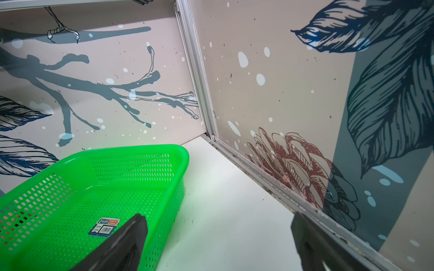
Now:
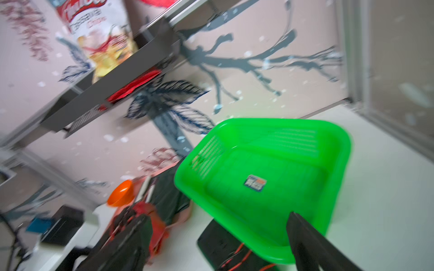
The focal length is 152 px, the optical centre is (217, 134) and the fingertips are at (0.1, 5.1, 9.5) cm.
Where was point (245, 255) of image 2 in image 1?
out of view
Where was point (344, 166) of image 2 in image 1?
[179, 177]
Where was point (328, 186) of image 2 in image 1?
[161, 199]
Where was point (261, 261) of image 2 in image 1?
out of view
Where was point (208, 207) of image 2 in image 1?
out of view
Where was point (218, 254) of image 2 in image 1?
out of view
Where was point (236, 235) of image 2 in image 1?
out of view
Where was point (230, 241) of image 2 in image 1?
out of view
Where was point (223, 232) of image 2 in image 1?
out of view
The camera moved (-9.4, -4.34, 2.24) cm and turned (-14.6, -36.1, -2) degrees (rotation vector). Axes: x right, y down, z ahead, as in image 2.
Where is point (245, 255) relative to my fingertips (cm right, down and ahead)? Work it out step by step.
In image 1: out of view, so can't triangulate
Estimated depth ≈ 26.4 cm
Right of the camera ≈ 4.8 cm
Down from the camera ≈ 19.7 cm
From the fingertips = (right, down, depth) − fingertips = (4.8, 19.7, 26.4) − (0.1, 5.1, 9.5) = (4.7, 14.6, 16.9) cm
Is that point where the fingertips would close? no
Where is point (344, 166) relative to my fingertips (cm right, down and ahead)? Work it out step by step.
In image 1: (179, 177)
Lens distortion: small
Without the rotation = (179, 177) rotated by (14.6, 36.1, 2) degrees = (278, 137)
Disparity in x = 278 − 344 = -66 px
Pixels from centre = 278 − 217 = 61 px
Depth = (focal length × move right − pixels from centre × move ahead) / disparity = (152 × (-9.4) − 61 × 2.24) / (-66) = (-1428.8 − 136.64) / (-66) = -1565.44 / (-66) = 23.7 cm
Right of the camera ≈ 19.8 cm
Down from the camera ≈ 4.7 cm
From the fingertips = (right, down, depth) − fingertips = (19.8, 4.7, 23.7) − (0.1, 5.1, 9.5) = (19.7, -0.4, 14.2) cm
Is that point where the fingertips would close? no
